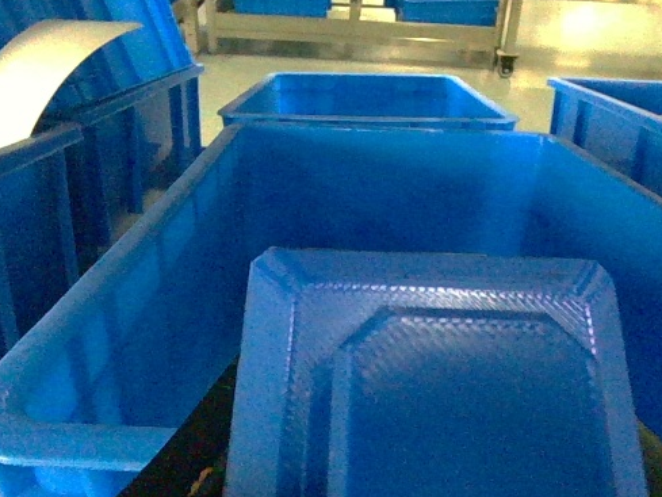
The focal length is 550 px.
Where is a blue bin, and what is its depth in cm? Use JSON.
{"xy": [333, 99], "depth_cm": 96.1}
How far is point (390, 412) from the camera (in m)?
0.061
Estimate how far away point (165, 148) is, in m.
0.819
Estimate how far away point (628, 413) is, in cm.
6.3
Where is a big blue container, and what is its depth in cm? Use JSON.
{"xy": [95, 387], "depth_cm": 20.7}
